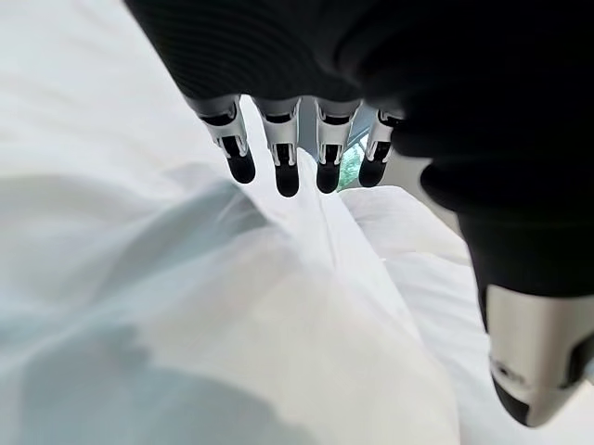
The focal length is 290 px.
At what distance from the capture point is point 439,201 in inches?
2.55

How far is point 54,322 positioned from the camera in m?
0.12

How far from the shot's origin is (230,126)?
13.1 centimetres

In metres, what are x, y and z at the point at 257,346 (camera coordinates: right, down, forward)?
(-0.026, 0.062, 0.167)

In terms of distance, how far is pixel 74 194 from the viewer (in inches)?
6.24

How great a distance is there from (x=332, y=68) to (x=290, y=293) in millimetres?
161

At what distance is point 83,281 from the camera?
13.8 centimetres

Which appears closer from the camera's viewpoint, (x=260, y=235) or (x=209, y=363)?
(x=209, y=363)

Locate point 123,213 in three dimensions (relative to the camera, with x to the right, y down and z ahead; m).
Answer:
(-0.103, -0.015, 0.167)

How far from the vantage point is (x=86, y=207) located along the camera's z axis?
16.0 cm

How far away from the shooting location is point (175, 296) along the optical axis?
0.16m

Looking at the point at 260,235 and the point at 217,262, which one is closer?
the point at 217,262

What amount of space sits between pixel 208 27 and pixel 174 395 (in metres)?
0.14

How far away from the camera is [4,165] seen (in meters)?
0.14

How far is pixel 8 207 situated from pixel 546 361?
21.5 centimetres

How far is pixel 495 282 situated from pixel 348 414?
152 mm

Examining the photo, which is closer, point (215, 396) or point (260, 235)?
point (215, 396)

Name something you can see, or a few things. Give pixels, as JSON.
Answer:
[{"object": "rumpled white cloth", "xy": [232, 324]}]
